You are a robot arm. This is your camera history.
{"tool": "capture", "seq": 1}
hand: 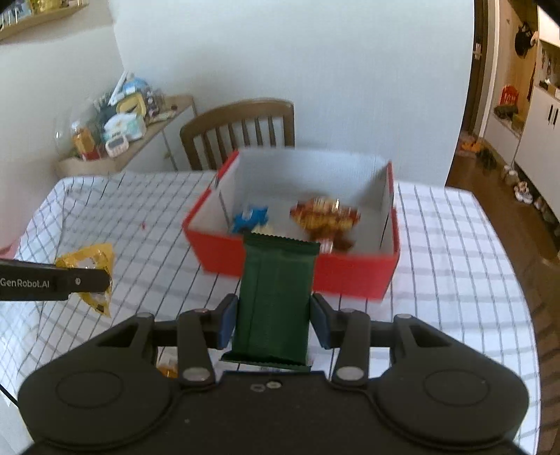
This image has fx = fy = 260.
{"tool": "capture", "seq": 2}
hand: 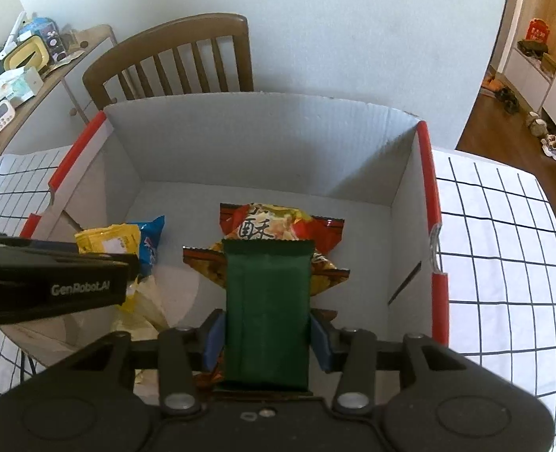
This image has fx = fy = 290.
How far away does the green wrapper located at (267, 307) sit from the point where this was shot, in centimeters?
~13.4 cm
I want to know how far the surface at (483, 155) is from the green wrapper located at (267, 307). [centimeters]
~182.5 cm
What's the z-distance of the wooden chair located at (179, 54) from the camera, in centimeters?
~69.7 cm
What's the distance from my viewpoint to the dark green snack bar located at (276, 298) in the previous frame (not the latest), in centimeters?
~13.6 cm
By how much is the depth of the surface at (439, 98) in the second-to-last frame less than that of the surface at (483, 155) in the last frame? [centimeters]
53.3 cm
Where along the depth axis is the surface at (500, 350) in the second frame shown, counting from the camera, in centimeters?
~18.9 cm
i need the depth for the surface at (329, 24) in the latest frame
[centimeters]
~74.2 cm
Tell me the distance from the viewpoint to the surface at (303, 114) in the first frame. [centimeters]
~108.3 cm
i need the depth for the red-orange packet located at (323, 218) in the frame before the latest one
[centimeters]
~38.5 cm
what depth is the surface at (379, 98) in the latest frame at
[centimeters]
~96.0 cm
